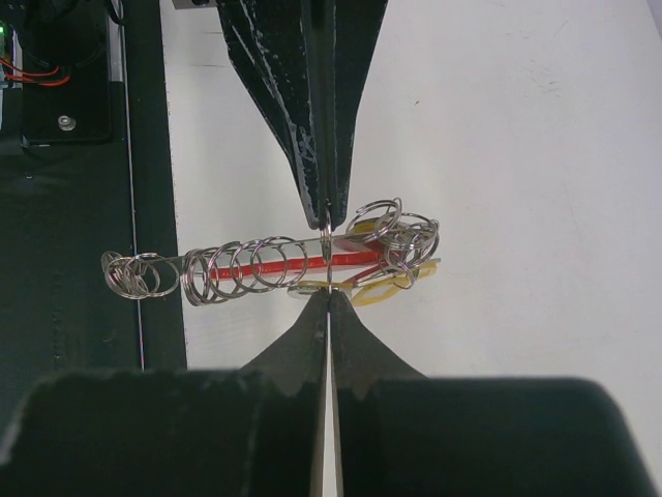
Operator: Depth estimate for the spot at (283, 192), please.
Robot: Approx. 394 millimetres
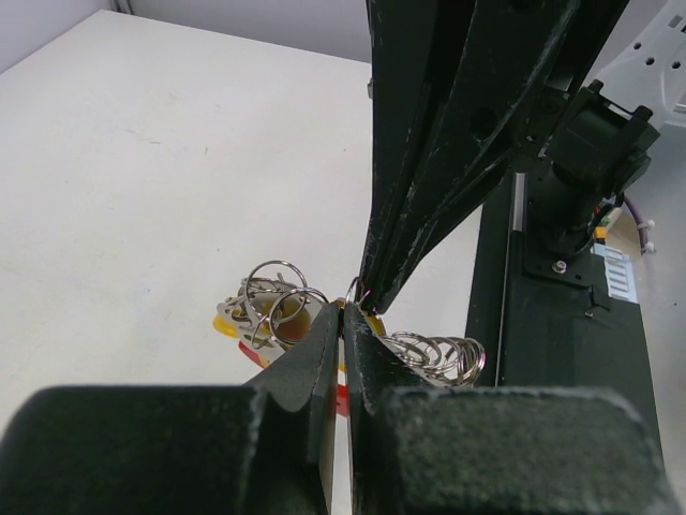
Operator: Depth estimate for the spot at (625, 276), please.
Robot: Approx. 441 millimetres
